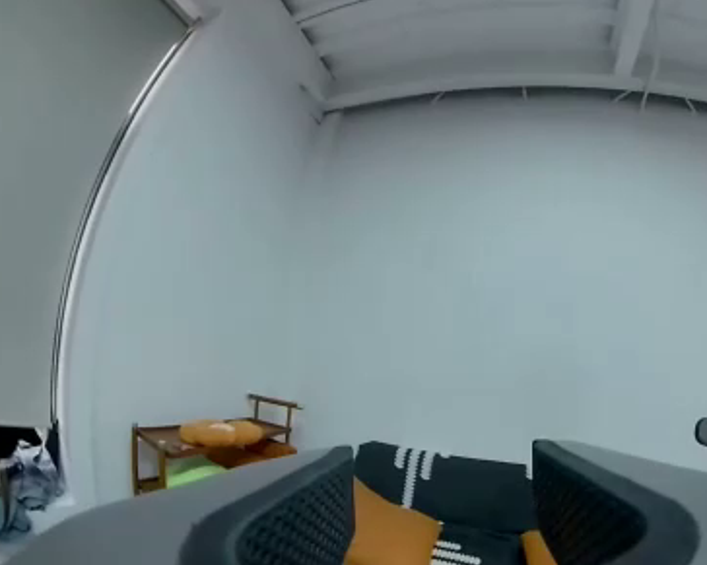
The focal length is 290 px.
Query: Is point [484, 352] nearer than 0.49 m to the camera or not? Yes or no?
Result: no
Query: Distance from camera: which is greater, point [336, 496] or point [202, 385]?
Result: point [202, 385]
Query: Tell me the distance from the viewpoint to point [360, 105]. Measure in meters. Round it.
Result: 2.0 m
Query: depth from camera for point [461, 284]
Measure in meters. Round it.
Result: 1.3 m
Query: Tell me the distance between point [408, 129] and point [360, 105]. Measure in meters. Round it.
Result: 0.5 m
